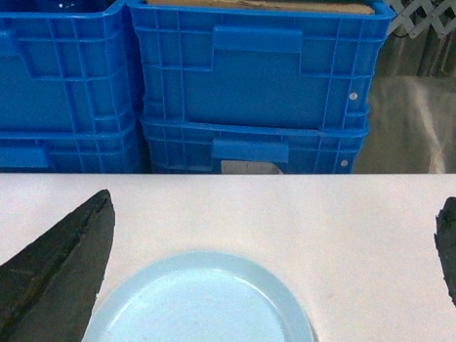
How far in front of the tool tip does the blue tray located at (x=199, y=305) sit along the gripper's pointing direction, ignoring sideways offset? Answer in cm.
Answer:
about 14.4 cm
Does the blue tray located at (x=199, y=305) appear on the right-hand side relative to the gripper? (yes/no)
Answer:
no
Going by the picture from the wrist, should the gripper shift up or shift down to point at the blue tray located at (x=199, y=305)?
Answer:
down
